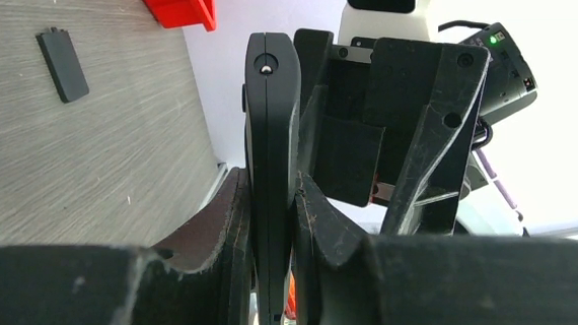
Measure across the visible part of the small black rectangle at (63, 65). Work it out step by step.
Physical size ≈ 5.8 cm
Opposite edges: (50, 31), (77, 99)
Apparent size = √((77 − 50)² + (99 − 31)²) = 73 px
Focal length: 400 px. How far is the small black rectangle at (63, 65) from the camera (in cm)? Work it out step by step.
Depth = focal length × physical size / apparent size = 400 × 5.8 / 73 = 31.8 cm
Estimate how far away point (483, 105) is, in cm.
27.3
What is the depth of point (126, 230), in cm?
38.0
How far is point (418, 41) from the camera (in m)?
0.214
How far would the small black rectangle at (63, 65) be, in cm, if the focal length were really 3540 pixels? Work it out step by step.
Depth = focal length × physical size / apparent size = 3540 × 5.8 / 73 = 281.3 cm
